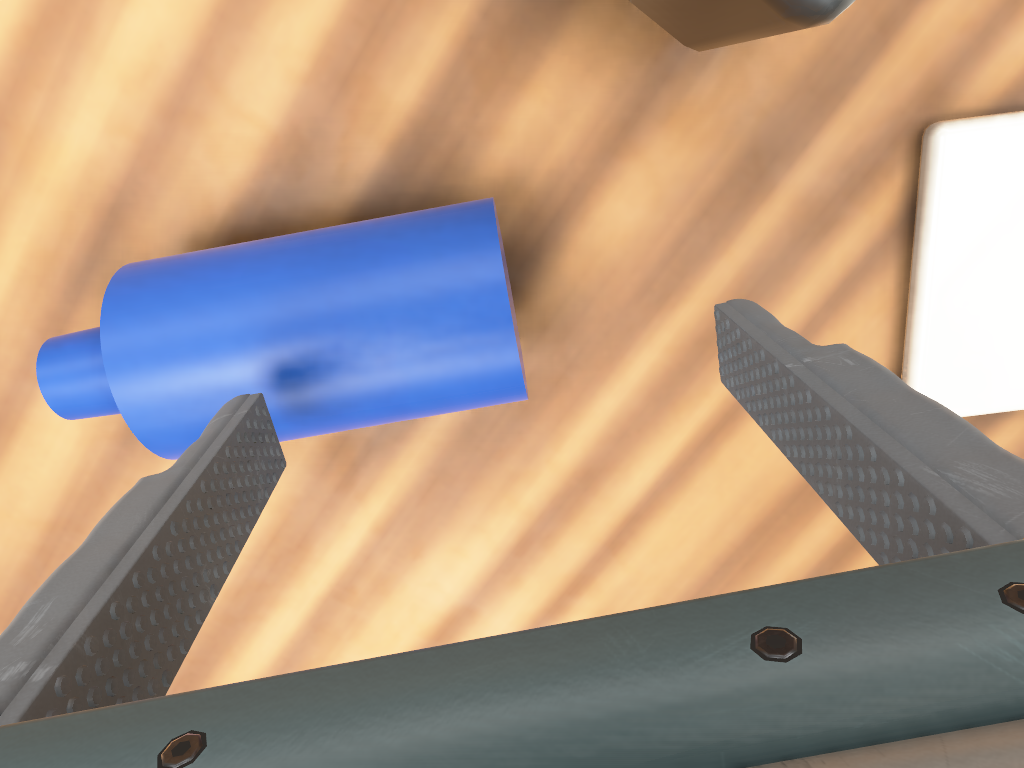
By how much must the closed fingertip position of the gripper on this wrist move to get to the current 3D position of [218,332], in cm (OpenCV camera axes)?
(-8.4, -1.6, 1.1)

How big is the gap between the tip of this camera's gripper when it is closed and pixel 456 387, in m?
0.024

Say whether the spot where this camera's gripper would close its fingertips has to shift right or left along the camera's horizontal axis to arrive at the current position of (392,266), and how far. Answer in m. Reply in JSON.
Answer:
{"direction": "left", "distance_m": 0.031}

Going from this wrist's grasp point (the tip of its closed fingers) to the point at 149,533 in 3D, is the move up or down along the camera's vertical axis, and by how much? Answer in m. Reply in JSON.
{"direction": "down", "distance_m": 0.028}

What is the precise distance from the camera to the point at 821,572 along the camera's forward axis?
13.41 inches

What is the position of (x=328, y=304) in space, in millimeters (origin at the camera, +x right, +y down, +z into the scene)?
(-55, -24, 218)

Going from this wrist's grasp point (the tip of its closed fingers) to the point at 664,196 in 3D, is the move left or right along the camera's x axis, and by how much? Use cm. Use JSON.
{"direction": "right", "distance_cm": 6.3}

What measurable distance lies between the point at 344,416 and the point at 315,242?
0.056 m

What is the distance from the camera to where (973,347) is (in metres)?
0.289

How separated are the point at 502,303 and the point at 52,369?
154mm

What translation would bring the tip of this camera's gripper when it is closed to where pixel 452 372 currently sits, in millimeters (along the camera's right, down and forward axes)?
(-13, -4, 16)

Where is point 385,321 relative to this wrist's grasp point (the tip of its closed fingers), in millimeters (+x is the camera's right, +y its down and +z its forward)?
(-33, -19, 9)

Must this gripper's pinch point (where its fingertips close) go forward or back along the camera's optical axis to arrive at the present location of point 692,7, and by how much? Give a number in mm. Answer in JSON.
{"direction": "back", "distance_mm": 21}

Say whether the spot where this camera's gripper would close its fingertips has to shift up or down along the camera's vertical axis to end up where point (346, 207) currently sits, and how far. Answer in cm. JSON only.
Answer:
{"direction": "up", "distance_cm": 6.7}

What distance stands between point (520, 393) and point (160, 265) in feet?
0.405

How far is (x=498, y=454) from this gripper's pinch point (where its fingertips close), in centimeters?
10.7

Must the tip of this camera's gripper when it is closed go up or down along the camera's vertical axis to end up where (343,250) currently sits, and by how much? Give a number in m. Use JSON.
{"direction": "up", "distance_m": 0.042}

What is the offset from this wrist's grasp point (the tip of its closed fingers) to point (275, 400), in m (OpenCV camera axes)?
(-0.069, 0.004, 0.017)

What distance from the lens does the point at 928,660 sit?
0.064 metres

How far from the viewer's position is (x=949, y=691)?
61mm
